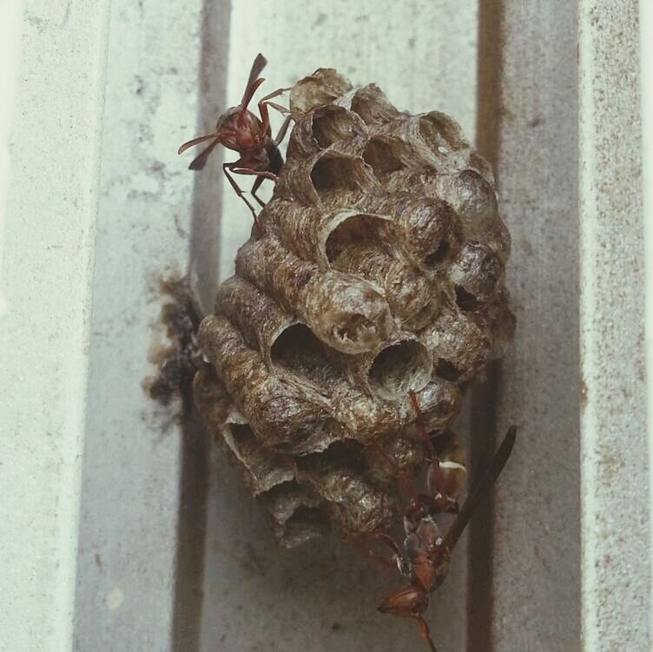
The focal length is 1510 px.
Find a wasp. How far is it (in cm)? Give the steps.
Pixel: (247, 137)
Edge pixels: (236, 193), (264, 57)
Apparent size = sqrt((264 - 236)^2 + (193 - 57)^2) = 139 px
Real size: about 1.4 cm
Depth = focal length * real size / apparent size = 1510 * 1.4 / 139 = 15.2 cm
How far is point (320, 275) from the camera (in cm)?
13.6
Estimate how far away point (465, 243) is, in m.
0.140
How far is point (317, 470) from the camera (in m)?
0.144
